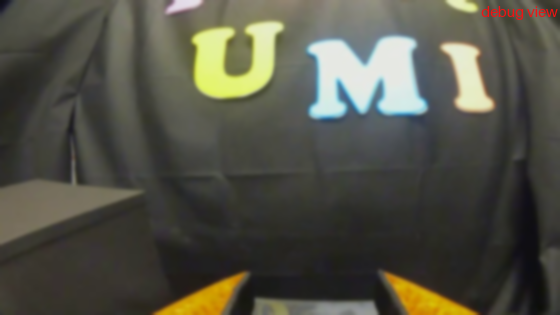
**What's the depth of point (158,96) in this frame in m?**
0.785 m

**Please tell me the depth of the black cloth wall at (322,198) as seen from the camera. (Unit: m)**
0.726 m

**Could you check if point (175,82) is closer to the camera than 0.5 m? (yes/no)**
no

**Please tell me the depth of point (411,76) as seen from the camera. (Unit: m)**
0.663 m

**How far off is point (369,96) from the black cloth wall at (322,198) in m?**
0.376 m

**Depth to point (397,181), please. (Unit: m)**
0.673 m

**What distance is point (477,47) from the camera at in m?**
0.624 m

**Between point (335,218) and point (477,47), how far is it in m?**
0.868 m

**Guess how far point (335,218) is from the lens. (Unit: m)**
0.716 m

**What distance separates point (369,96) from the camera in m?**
0.695 m

